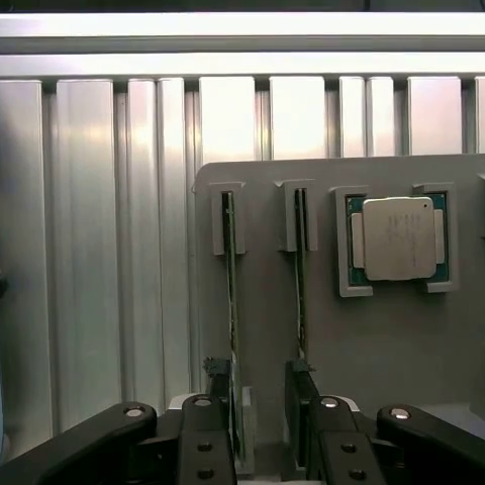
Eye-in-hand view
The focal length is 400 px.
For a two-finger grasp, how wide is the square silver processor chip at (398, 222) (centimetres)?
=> Approximately 3.8 cm
